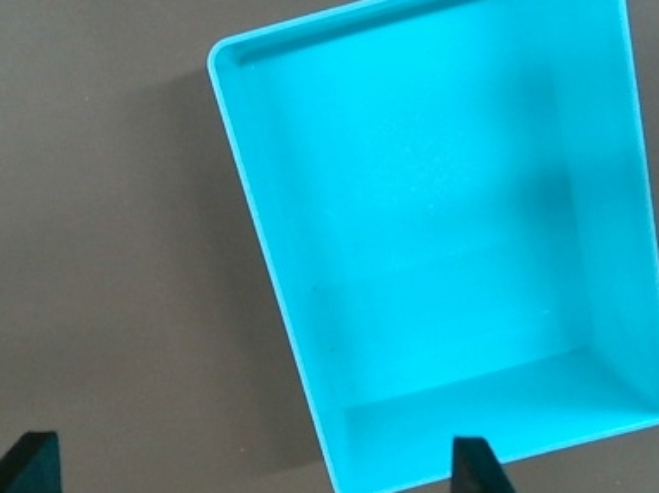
Report the point-to-point distance between pixel column 509, row 269 and pixel column 33, row 230.
A) 0.181 metres
B) 0.354 metres
C) 0.691 metres
B
What's the distance to pixel column 275, row 150 from the camera position?
A) 0.182 metres
B) 0.759 metres
C) 0.293 metres
D) 0.471 metres
D
Please tell me the depth of pixel column 19, row 31 as seen from the camera.
A) 0.439 metres
B) 0.307 metres
A
Is pixel column 620, row 112 located more distant from the camera compared to pixel column 509, row 269?
A) No
B) Yes
A
Give the depth of pixel column 33, row 230 relative to the camera.
A) 0.332 metres
B) 0.478 metres
C) 0.230 metres
D) 0.689 metres
B
Let me know the depth of pixel column 521, row 54.
A) 0.959 metres
B) 0.464 metres
B
